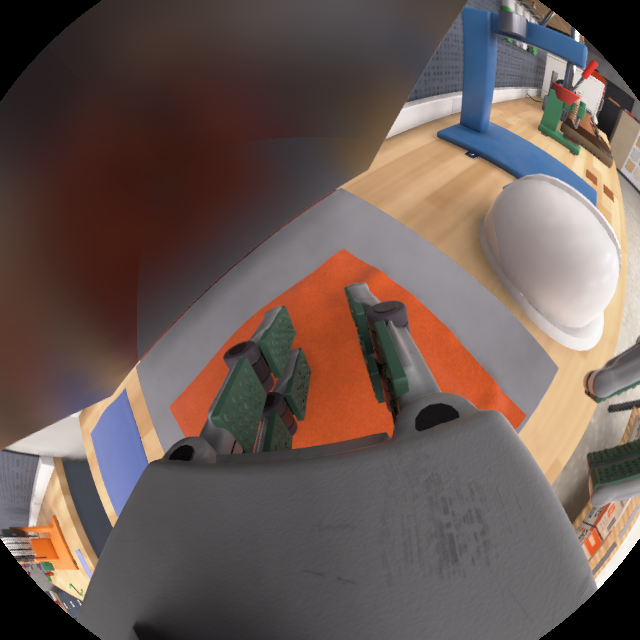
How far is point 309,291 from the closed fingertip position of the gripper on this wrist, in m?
0.083

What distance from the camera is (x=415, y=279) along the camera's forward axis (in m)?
0.183

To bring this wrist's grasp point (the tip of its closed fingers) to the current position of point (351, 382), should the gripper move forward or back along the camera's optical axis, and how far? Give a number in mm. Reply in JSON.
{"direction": "forward", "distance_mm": 37}

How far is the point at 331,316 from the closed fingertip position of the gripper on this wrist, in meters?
0.062

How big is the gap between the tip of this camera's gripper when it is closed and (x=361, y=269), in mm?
96

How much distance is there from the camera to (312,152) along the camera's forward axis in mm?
101

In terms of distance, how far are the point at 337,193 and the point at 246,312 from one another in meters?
0.170

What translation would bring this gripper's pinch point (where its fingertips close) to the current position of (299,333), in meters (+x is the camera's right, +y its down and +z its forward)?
(-0.020, -0.004, 0.061)

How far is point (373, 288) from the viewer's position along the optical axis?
18.6 centimetres

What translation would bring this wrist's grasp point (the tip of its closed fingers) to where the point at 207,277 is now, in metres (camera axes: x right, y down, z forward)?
(-0.083, -0.045, 0.022)

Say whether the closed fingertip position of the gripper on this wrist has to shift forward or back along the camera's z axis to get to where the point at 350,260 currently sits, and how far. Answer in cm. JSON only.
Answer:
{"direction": "forward", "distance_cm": 7.5}

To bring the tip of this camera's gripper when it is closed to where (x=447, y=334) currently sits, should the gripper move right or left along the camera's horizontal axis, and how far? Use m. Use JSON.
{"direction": "right", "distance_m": 0.093}

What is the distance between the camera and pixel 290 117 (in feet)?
0.216

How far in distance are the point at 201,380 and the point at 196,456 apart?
17.5 centimetres

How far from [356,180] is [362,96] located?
1.187 ft

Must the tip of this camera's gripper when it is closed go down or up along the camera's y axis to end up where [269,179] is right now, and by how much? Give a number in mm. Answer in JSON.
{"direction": "up", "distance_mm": 85}

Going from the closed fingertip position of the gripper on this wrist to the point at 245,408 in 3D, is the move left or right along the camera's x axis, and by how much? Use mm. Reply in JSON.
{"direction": "left", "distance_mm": 29}

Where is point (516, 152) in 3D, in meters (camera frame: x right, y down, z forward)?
(0.489, -0.417, 0.322)

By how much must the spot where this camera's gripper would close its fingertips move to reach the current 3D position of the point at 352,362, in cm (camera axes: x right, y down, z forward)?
(2.0, 1.7, 4.2)

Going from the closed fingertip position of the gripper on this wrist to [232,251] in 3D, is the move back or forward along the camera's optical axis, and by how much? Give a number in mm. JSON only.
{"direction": "forward", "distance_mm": 18}
